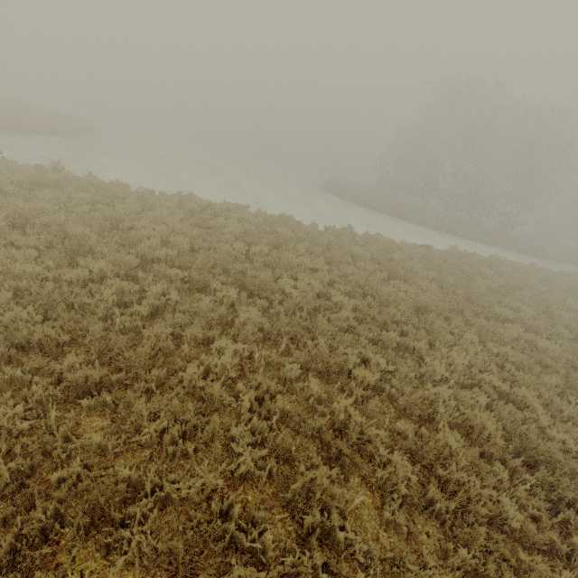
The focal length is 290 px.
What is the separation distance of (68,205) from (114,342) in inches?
285

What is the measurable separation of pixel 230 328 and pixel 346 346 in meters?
2.63

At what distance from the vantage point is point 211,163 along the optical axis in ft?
111

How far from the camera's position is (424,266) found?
1388cm

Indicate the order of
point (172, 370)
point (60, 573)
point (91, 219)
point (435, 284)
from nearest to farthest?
point (60, 573), point (172, 370), point (91, 219), point (435, 284)

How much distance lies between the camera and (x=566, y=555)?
155 inches

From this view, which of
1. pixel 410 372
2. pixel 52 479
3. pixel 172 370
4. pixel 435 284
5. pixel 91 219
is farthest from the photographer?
pixel 435 284

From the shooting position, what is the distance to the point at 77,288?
611cm

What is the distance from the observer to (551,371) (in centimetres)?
808

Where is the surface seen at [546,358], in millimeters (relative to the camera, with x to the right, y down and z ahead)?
(7221, 1960, 8094)

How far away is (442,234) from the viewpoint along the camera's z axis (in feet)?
95.2

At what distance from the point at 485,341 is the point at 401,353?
120 inches

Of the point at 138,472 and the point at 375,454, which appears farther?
the point at 375,454

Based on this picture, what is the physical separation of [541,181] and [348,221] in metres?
28.6

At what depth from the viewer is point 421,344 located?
24.0 ft

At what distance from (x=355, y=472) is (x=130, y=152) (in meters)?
29.6

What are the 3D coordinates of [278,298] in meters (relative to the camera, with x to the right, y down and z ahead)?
(-0.28, 0.26, 7.93)

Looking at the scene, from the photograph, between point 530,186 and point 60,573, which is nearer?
point 60,573

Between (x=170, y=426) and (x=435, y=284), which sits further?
(x=435, y=284)

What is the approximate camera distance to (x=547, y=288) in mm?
17312
